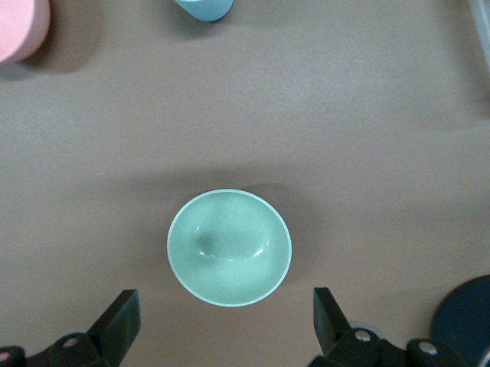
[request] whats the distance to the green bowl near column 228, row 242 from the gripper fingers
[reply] roughly 20.1 cm
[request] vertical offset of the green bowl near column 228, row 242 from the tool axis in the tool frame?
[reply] Move 3.5 cm down.
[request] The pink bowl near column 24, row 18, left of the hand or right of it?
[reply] That's left.
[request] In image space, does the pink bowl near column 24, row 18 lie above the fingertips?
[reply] Yes.
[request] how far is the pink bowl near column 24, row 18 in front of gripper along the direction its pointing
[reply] About 18.5 cm along the axis.
